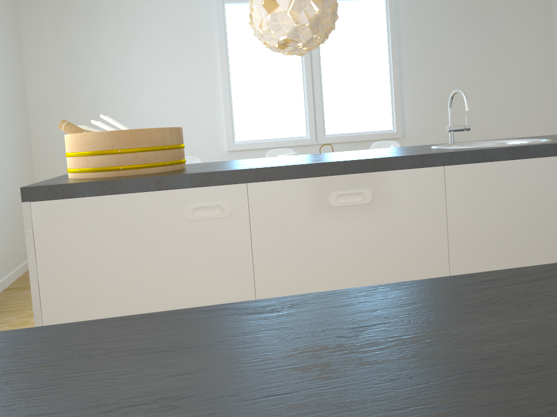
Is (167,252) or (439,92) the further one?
(439,92)

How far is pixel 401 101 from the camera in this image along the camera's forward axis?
18.7ft

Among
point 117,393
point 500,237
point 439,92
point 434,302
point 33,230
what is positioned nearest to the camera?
point 117,393

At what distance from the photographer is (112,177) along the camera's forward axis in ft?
5.12

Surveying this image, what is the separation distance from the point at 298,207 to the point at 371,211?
0.22 metres

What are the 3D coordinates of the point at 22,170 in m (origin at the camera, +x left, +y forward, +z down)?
(2.31, 4.77, -0.34)

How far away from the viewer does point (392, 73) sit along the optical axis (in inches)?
221

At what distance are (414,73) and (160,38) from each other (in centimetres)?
270

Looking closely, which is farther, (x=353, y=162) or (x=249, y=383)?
(x=353, y=162)

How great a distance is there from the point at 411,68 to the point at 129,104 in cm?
299

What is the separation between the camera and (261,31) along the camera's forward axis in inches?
140

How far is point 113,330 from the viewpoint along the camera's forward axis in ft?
0.91

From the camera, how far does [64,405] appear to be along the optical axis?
201 millimetres

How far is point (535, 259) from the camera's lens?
170cm

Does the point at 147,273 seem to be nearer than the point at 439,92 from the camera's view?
Yes

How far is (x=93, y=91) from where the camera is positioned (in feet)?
16.9

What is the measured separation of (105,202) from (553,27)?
6.05 m

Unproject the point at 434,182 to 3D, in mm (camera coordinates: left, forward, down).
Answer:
(-470, 1606, -78)

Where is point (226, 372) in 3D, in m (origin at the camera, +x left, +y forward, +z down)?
(0.02, 0.22, 0.07)

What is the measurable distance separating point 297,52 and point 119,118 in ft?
7.56

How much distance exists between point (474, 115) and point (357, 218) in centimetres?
482

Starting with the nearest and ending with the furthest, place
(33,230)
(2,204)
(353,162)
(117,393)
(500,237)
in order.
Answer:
(117,393) < (33,230) < (353,162) < (500,237) < (2,204)

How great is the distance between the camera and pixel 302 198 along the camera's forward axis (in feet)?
5.06
